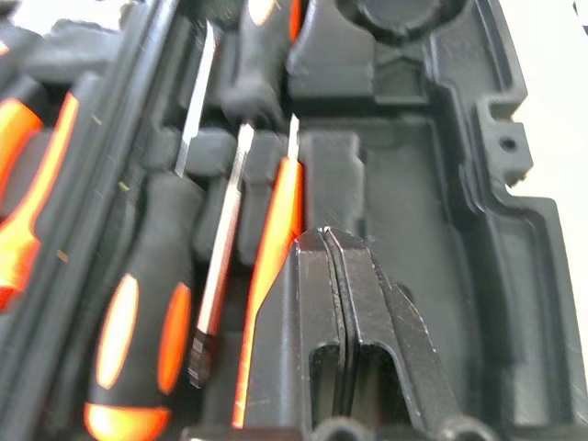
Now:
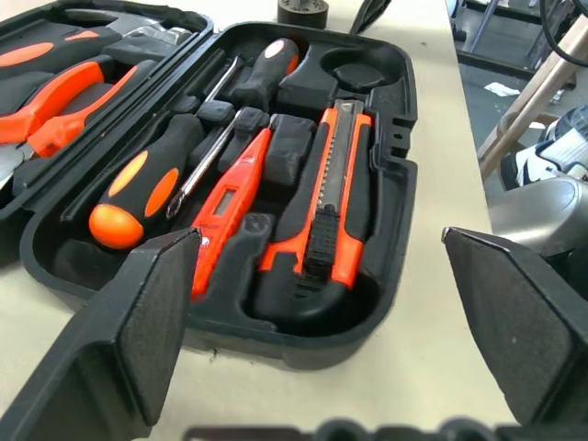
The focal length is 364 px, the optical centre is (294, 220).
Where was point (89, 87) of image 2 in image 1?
[25, 149]
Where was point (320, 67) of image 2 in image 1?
[337, 12]
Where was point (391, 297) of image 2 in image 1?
out of view
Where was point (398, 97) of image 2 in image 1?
[477, 46]
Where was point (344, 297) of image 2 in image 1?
out of view
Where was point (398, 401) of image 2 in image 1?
out of view
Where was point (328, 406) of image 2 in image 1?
out of view
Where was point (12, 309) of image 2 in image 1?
out of view
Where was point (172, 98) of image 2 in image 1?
[140, 144]
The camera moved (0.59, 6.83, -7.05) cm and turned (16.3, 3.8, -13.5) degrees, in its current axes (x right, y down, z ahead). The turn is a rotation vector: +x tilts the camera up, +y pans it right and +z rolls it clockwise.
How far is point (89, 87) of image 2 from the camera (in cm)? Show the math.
Match in image 1: (25, 149)
Lens distortion: small
With the camera's turn undone = (25, 149) rotated by (-16.3, -3.8, 13.5) degrees = (10, 187)
Disparity in y = 187 - 87 = 100 px
Pixels from centre = 187 - 220 = -33 px
Depth = (focal length · move down - pixels from centre · move ahead) / disparity = (364 · 6.83 - (-33) · (-7.05)) / 100 = (2486.12 - 232.65) / 100 = 2253.47 / 100 = 22.5 cm
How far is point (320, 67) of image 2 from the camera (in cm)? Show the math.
Match in image 1: (337, 12)
Lens distortion: small
With the camera's turn undone = (337, 12) rotated by (-16.3, -3.8, 13.5) degrees = (340, 144)
Disparity in y = 144 - 67 = 77 px
Pixels from centre = 144 - 220 = -76 px
Depth = (focal length · move down - pixels from centre · move ahead) / disparity = (364 · 6.83 - (-76) · (-7.05)) / 77 = (2486.12 - 535.8) / 77 = 1950.32 / 77 = 25.3 cm
